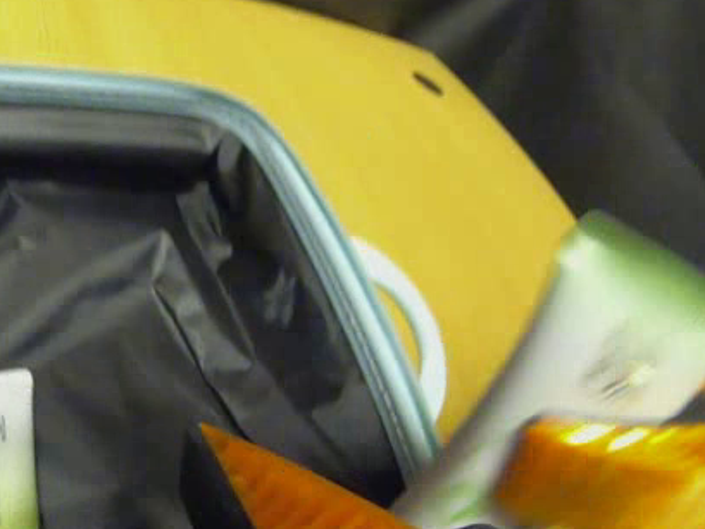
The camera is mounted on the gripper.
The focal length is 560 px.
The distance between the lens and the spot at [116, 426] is 20.3 cm.
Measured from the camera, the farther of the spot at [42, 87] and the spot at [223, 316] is the spot at [223, 316].
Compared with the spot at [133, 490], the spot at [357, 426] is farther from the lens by 4.2 cm.
